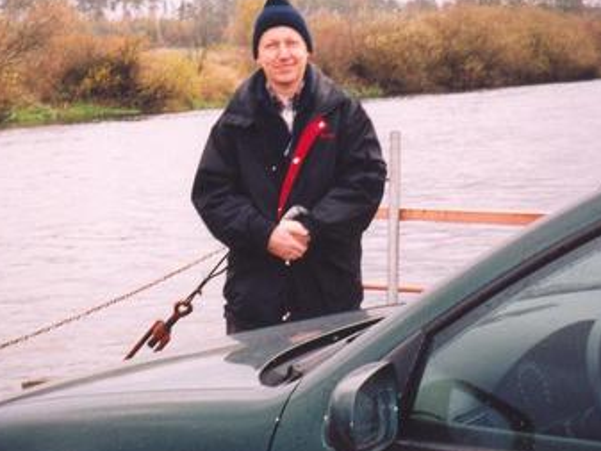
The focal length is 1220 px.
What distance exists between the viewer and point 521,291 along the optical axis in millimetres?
2131

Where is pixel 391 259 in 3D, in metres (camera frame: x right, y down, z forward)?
(0.50, 0.19, 6.82)

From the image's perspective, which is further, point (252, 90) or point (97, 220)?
point (97, 220)

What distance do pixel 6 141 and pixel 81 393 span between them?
44.0m

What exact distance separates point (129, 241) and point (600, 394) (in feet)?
69.0

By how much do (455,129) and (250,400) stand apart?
37.3 m

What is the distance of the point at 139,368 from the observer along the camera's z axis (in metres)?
2.95

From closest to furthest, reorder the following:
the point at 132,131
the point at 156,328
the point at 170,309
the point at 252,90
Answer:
the point at 252,90, the point at 156,328, the point at 170,309, the point at 132,131

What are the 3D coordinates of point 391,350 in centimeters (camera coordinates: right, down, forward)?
(16, 23, 223)

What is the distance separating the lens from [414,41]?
196 ft

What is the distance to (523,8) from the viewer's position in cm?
6107

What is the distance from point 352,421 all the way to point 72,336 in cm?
1269

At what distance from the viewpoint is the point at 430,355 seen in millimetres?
2187

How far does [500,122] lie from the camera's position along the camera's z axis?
3976 centimetres

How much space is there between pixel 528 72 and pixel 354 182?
5898cm

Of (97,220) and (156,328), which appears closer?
(156,328)

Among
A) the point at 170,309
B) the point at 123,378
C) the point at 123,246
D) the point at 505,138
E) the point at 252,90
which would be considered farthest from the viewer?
the point at 505,138

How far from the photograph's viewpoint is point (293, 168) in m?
4.49

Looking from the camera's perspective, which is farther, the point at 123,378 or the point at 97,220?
the point at 97,220

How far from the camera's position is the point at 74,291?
1813 centimetres

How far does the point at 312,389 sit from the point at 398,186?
4.74 metres

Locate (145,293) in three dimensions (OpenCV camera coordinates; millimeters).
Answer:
(-2201, 961, 17286)

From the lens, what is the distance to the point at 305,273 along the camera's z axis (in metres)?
4.54
